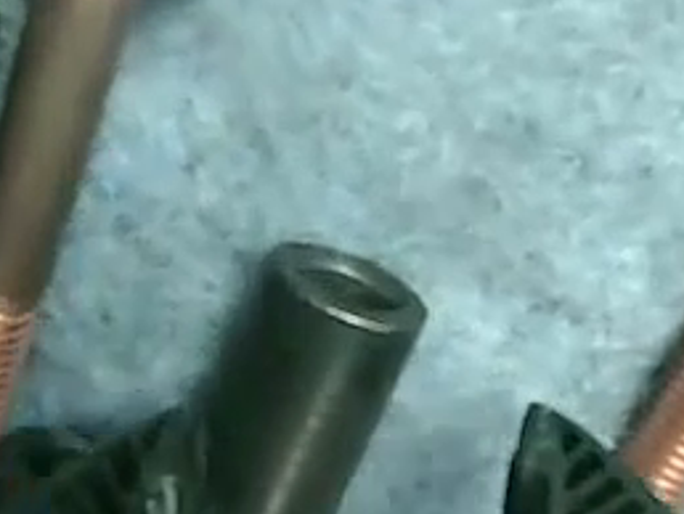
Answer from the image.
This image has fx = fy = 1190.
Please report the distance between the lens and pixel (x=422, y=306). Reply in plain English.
I'd estimate 12.4 centimetres.
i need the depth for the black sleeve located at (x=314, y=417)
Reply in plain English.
About 11.9 centimetres from the camera.
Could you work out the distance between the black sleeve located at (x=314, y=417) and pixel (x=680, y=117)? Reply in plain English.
The distance is about 4.9 centimetres.
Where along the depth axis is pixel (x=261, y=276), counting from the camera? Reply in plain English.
It's 12.6 centimetres away.
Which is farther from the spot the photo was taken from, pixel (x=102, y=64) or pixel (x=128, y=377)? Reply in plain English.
Pixel (x=128, y=377), I'd say.
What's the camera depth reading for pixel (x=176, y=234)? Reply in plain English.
I'd estimate 12.8 centimetres.
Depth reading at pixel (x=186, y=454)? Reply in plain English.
Roughly 11.8 centimetres.
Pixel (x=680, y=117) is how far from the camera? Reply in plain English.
Roughly 12.7 centimetres from the viewpoint.
